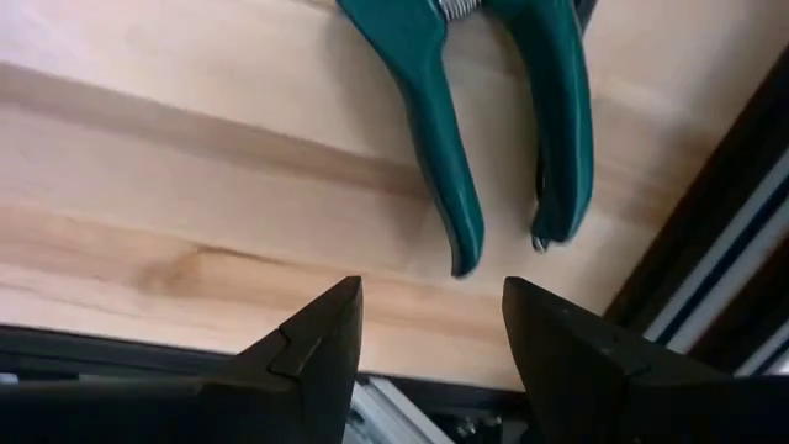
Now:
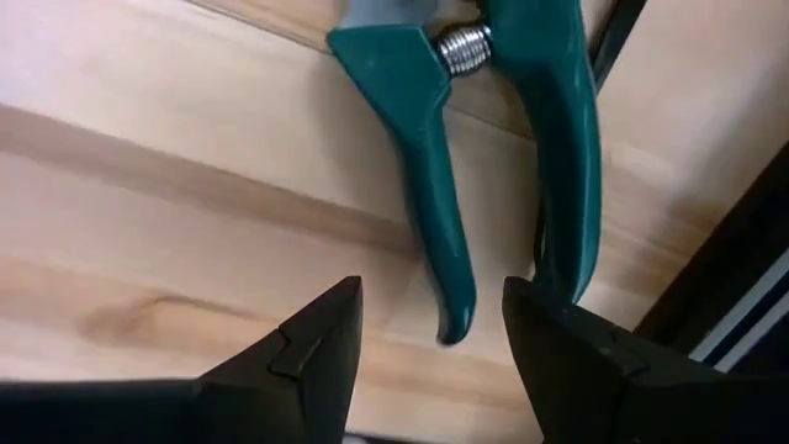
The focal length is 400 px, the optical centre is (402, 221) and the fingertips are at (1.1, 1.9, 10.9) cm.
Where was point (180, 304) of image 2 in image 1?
[220, 254]
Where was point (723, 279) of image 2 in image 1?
[718, 203]
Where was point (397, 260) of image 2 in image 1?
[412, 203]
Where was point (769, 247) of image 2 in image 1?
[759, 167]
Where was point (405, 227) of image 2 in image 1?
[416, 170]
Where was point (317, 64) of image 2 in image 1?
[328, 21]
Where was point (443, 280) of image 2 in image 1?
[454, 219]
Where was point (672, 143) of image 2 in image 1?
[662, 77]
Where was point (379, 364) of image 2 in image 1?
[400, 307]
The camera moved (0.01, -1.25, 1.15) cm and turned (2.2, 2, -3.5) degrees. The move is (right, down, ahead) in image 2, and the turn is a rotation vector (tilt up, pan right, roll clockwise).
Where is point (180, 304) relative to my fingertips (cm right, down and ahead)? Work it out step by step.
In image 1: (220, 254)
Lens distortion: small
Without the rotation = (220, 254) rotated by (-2.2, -2, 3.5) degrees = (200, 258)
Parallax in y = 258 − 304 = -46 px
Pixels from centre = 258 − 221 = 37 px
Depth = (focal length × move down − pixels from centre × move ahead) / parallax = (400 × (-1.25) − 37 × 1.15) / (-46) = (-500 − 42.55) / (-46) = -542.55 / (-46) = 11.8 cm
Right of the camera = (x − centre x) × depth / focal length = (180 − 402) × 11.8 / 400 = -6.5 cm
Down from the camera = (y − centre y) × depth / focal length = (304 − 221) × 11.8 / 400 = 2.4 cm
Offset = (right, down, depth) − fingertips = (-6.5, 2.4, 11.8) − (1.1, 1.9, 10.9) = (-7.6, 0.5, 0.9) cm
Would closing now pinch that exact spot? no
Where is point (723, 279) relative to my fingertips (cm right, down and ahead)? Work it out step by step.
In image 1: (718, 203)
Lens distortion: small
Without the rotation = (718, 203) rotated by (-2.2, -2, 3.5) degrees = (696, 237)
Parallax in y = 237 − 279 = -42 px
Pixels from centre = 237 − 221 = 16 px
Depth = (focal length × move down − pixels from centre × move ahead) / parallax = (400 × (-1.25) − 16 × 1.15) / (-42) = (-500 − 18.4) / (-42) = -518.4 / (-42) = 12.3 cm
Right of the camera = (x − centre x) × depth / focal length = (723 − 402) × 12.3 / 400 = 9.9 cm
Down from the camera = (y − centre y) × depth / focal length = (279 − 221) × 12.3 / 400 = 1.8 cm
Offset = (right, down, depth) − fingertips = (9.9, 1.8, 12.3) − (1.1, 1.9, 10.9) = (8.8, -0.1, 1.4) cm
Would closing now pinch that exact spot? no
